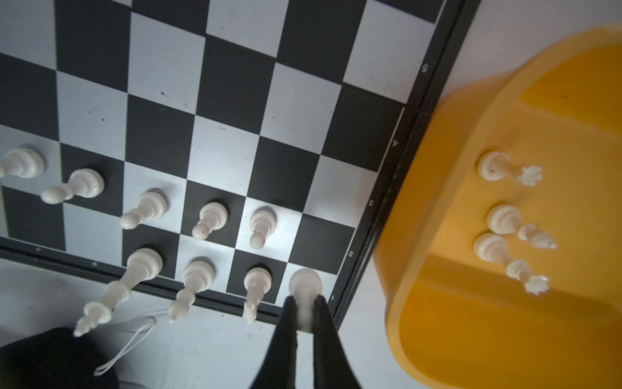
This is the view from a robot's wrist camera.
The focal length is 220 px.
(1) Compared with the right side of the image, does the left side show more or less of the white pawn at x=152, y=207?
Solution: more
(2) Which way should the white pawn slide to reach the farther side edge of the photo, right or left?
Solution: right
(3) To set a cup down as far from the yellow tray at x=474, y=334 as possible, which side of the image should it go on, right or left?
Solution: left
